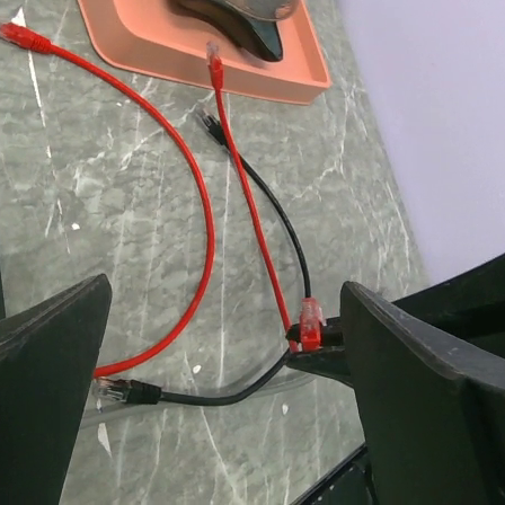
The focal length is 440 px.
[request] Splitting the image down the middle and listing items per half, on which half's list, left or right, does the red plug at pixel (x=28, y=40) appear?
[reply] Left
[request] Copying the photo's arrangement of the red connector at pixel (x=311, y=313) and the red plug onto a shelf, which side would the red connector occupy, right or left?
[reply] Right
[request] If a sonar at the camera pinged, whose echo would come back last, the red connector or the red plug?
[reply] The red plug
